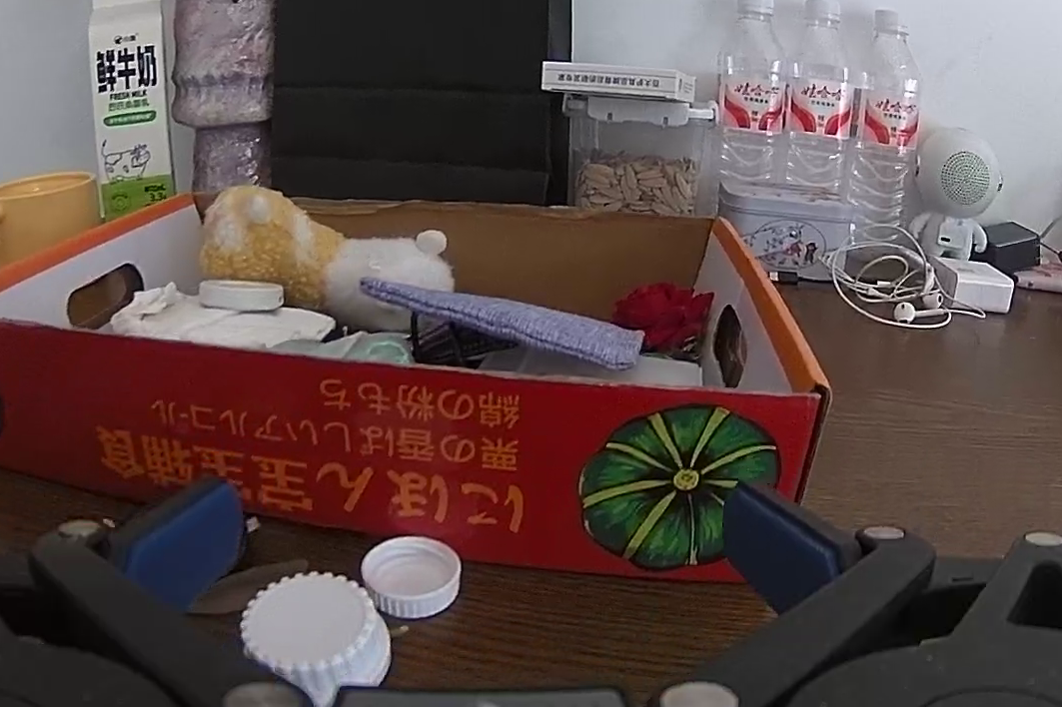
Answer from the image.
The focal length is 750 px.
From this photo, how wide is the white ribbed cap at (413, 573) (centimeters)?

3.0 centimeters.

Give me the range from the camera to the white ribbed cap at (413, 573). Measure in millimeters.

216 millimeters.

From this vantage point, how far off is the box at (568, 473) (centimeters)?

21.1 centimeters.

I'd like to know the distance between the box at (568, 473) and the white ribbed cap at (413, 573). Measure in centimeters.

5.7 centimeters.

